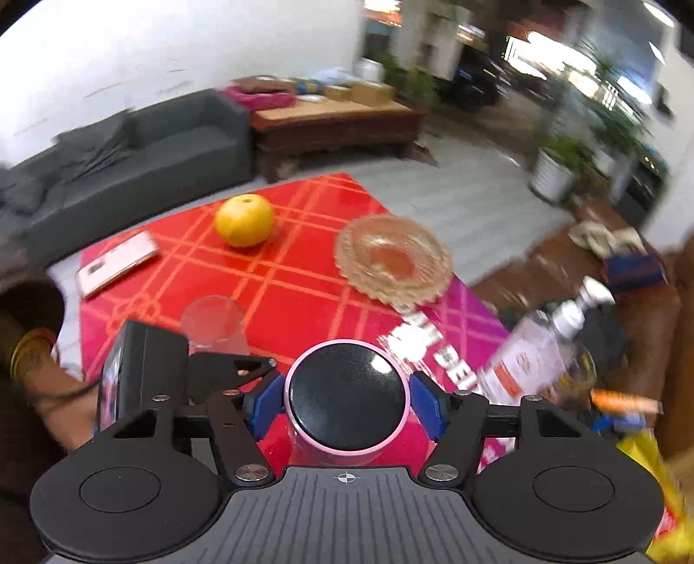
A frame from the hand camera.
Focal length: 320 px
(1) Using depth, how far is pixel <273, 243> from pixel <350, 50>? Tell me briefly.
Solution: Estimated: 2.53 metres.
(2) Let me know the depth of pixel <273, 243>. Tell me briefly.
Solution: About 0.55 metres from the camera.
(3) Which is farther out, pixel <430, 211> or pixel <558, 281>? Answer in a sentence.
Solution: Pixel <430, 211> sits farther back.
(4) Which is closest to the camera between pixel <590, 134> and pixel <364, 353>? Tell me briefly.
Solution: Pixel <364, 353>, it seems.
(5) distance from camera to pixel <350, 50>? Tell me briefly.
Solution: 2.12 metres.
